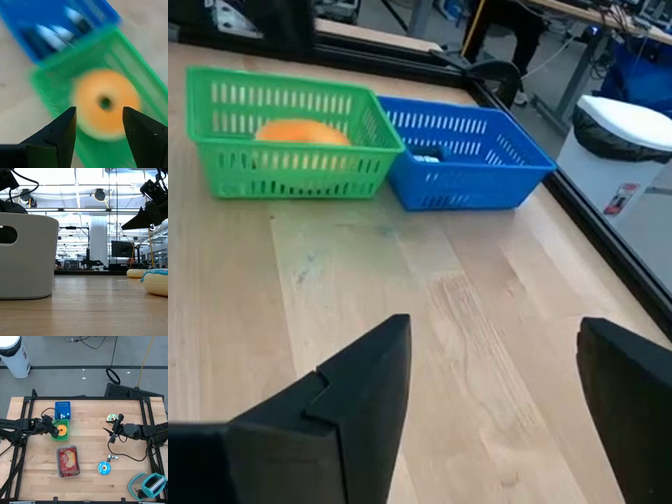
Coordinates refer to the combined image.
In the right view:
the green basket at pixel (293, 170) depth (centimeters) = 34.5
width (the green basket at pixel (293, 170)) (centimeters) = 15.3
